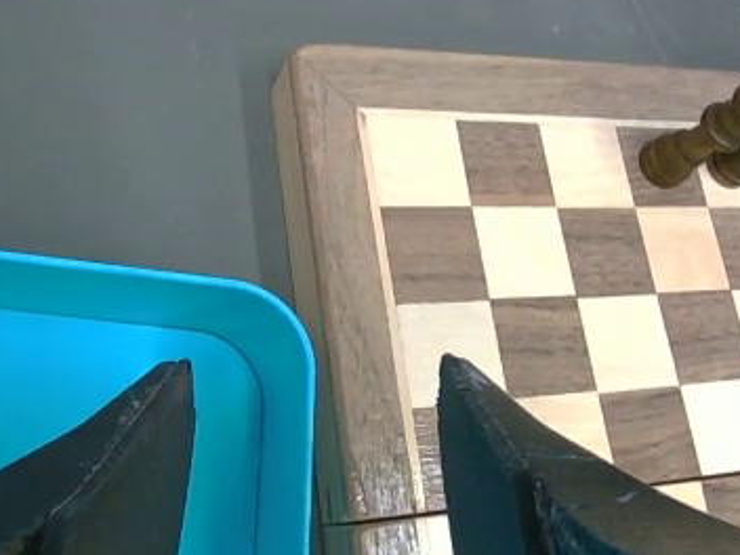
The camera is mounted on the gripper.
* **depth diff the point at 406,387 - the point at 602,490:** 14.0 cm
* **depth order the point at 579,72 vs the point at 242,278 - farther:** the point at 579,72
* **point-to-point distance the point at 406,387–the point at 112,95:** 12.8 cm
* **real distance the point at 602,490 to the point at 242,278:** 17.3 cm
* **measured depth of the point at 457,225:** 25.1 cm
